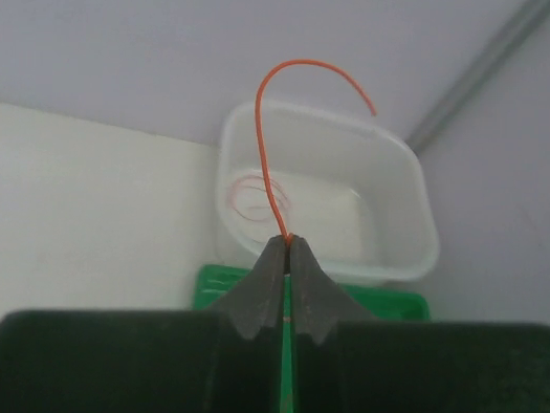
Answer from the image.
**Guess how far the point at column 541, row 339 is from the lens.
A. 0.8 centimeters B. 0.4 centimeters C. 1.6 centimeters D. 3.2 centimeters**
D.

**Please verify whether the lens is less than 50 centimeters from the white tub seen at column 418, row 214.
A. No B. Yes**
A.

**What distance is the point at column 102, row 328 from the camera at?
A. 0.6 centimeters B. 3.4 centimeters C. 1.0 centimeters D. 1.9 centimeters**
B.

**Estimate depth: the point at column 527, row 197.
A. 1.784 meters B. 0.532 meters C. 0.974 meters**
B.

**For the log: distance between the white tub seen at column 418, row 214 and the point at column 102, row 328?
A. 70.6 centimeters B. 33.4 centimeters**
A.

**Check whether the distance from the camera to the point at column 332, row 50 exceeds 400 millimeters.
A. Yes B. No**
A.

